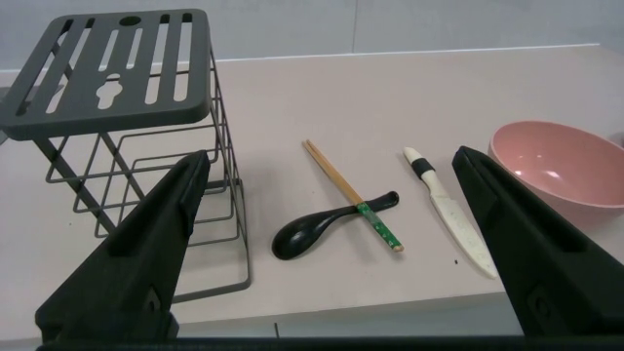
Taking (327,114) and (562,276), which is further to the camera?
(327,114)

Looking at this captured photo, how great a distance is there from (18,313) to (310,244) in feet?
0.900

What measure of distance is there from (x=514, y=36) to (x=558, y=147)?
0.504 m

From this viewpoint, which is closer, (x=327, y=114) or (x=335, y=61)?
(x=327, y=114)

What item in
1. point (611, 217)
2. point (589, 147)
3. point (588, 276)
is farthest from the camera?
point (589, 147)

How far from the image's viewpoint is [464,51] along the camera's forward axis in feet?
2.492

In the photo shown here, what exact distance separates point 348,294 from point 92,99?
0.832 feet

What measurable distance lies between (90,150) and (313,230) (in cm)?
36.3

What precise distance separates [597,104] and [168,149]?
0.748m

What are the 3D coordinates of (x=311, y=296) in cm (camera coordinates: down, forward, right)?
(10.8, 30.0, 0.1)

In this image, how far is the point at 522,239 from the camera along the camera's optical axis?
0.089 metres

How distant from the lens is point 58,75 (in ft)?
0.650

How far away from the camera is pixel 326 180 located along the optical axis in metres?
0.416

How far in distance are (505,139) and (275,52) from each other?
50.9 centimetres

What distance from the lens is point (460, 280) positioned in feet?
1.025

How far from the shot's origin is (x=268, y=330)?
0.293 m

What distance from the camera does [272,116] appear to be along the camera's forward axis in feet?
1.752

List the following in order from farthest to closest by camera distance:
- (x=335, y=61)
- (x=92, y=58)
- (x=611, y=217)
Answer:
(x=335, y=61)
(x=611, y=217)
(x=92, y=58)

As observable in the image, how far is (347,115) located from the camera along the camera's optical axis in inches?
21.06

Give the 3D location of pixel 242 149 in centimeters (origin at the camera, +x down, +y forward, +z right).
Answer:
(-4.7, 46.5, -10.0)

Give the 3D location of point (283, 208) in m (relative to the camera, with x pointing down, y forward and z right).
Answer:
(0.032, 0.381, -0.033)

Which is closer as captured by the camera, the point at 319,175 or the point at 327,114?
the point at 319,175

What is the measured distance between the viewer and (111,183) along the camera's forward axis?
41.1cm
